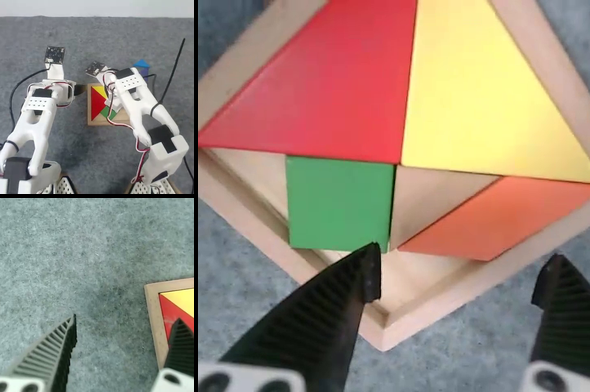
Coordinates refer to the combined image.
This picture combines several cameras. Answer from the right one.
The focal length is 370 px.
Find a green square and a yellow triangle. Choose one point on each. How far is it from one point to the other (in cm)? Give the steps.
Green square: pixel (339, 204), depth ~ 13.8 cm
Yellow triangle: pixel (479, 105), depth ~ 12.3 cm
Offset across the image ~ 5.9 cm
Depth offset = 13.8 - 12.3 = 1.5 cm
Straight-line distance = sqrt(offset across the image**2 + depth offset**2) = sqrt(5.9**2 + 1.5**2) = 6.1 cm
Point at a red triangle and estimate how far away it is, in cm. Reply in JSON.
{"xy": [339, 83], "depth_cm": 12.0}
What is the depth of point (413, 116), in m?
0.124
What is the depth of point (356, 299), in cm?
10.7
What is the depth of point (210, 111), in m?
0.123
